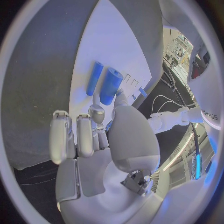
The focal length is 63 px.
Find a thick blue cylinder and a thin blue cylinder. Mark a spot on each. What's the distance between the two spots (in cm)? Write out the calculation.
Thick blue cylinder: at (111, 85), depth ≈ 10.7 cm
Thin blue cylinder: at (95, 77), depth ≈ 9.0 cm
Difference across the image ≈ 2.5 cm
Depth difference = 10.7 - 9.0 = 1.7 cm
Distance = √(difference across the image² + depth difference²) = √(2.5² + 1.7²) = 3.0 cm
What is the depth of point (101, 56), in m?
0.086
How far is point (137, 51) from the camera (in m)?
0.116
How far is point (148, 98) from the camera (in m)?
0.723
